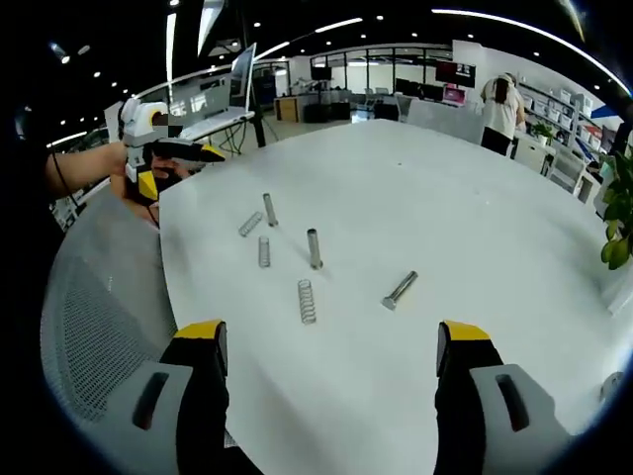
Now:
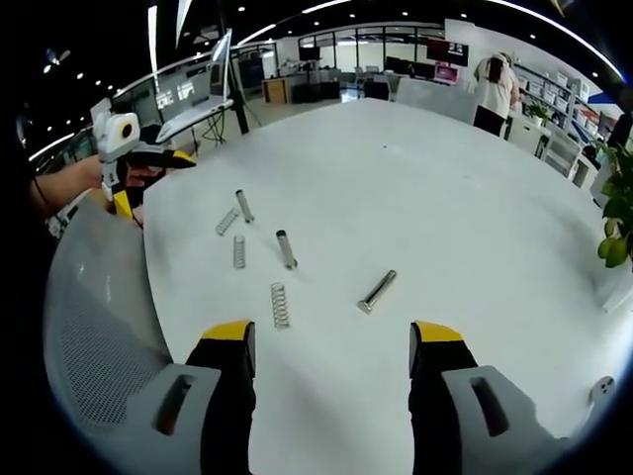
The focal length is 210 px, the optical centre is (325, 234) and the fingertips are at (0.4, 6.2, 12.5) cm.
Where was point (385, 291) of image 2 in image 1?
[407, 290]
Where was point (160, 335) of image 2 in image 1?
[171, 330]
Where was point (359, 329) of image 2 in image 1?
[384, 325]
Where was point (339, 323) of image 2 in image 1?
[365, 318]
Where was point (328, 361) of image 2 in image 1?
[355, 355]
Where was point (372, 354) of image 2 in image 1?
[398, 348]
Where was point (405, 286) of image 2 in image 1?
[425, 286]
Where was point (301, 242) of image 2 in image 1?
[325, 245]
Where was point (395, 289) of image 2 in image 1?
[416, 288]
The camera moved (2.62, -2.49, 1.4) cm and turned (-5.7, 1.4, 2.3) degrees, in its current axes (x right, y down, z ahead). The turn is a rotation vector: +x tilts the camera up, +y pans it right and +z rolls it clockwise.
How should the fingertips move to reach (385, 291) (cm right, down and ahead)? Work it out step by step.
Match in image 1: (407, 290)
Lens distortion: small
Without the rotation = (407, 290) rotated by (5.7, -1.4, -2.3) degrees = (401, 265)
Disparity in y = 265 - 291 = -26 px
Pixels from centre = 265 - 234 = 31 px
Depth = (focal length * move down - pixels from centre * move ahead) / disparity = (210 * (-2.49) - 31 * 1.4) / (-26) = (-522.9 - 43.4) / (-26) = -566.3 / (-26) = 21.8 cm
Right of the camera ≈ 6.6 cm
Down from the camera ≈ 6.3 cm
Offset = (right, down, depth) - fingertips = (6.6, 6.3, 21.8) - (0.4, 6.2, 12.5) = (6.2, 0.1, 9.3) cm
Between the fingers? no
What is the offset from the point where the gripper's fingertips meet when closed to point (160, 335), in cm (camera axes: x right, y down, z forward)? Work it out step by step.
Match in image 1: (171, 330)
Lens distortion: too large to triangulate
Depth ≈ 19.9 cm
Right of the camera ≈ -22.9 cm
Down from the camera ≈ 14.2 cm
Offset = (right, down, depth) - fingertips = (-22.9, 14.2, 19.9) - (0.4, 6.2, 12.5) = (-23.3, 8.0, 7.4) cm
Between the fingers? no
